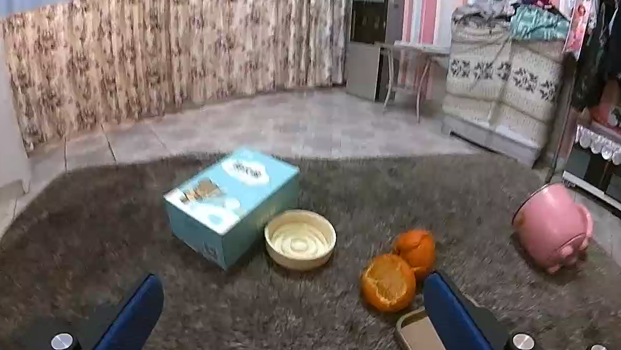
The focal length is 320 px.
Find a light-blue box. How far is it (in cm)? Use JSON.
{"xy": [220, 212], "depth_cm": 24.8}
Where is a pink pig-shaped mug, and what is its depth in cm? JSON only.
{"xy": [554, 228], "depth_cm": 22.7}
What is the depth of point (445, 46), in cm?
223.7
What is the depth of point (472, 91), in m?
1.763
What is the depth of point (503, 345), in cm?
6.2
